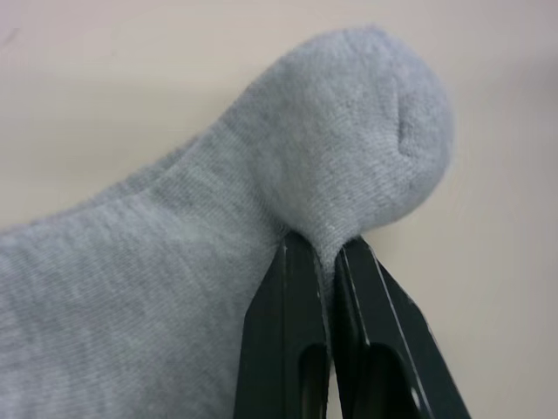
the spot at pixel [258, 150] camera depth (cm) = 9.2
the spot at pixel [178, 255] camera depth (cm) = 8.6
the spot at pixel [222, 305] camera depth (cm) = 8.2
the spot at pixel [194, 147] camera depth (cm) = 9.9
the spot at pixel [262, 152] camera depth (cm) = 9.1
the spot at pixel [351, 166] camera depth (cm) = 7.6
